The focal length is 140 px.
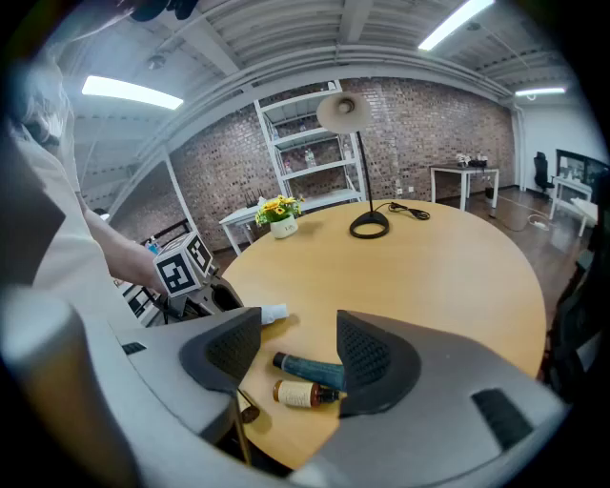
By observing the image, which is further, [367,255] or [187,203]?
[187,203]

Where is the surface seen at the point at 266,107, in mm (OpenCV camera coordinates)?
(-408, -1516, 1293)

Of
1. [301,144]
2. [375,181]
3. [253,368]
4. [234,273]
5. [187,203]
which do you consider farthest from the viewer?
[187,203]

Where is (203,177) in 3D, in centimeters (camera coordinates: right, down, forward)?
(-188.8, -116.4, 233.1)

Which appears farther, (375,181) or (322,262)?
(375,181)

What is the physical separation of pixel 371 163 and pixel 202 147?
9.888 feet

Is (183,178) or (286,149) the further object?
(183,178)

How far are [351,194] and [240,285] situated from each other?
5.770 feet

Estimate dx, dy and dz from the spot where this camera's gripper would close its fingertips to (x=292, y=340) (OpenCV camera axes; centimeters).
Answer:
(-1.0, 12.9, 11.7)

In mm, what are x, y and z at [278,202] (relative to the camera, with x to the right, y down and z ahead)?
(-100, -156, 611)

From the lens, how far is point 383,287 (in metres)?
0.27

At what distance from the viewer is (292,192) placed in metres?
2.38

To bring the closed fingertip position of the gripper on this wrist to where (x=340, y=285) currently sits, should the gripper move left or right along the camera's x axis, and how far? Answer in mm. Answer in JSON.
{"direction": "right", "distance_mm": 96}

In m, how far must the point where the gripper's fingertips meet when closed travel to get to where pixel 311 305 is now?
0.20

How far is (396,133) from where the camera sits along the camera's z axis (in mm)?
1832

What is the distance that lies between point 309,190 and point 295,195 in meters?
0.25

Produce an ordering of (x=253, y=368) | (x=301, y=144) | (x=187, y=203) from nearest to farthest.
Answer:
1. (x=253, y=368)
2. (x=301, y=144)
3. (x=187, y=203)

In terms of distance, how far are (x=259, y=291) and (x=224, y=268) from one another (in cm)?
228.8

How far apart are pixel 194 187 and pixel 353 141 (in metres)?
2.92

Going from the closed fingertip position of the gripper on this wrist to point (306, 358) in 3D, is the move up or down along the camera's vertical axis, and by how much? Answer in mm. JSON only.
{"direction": "down", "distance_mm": 137}

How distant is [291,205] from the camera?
2.124 ft

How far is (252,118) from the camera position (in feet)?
6.20

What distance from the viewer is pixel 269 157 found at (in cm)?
218.0

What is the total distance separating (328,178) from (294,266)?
214.9 centimetres

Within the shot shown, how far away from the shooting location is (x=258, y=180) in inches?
92.41

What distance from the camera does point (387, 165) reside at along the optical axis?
206.9 cm

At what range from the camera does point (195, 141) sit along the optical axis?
202.6cm
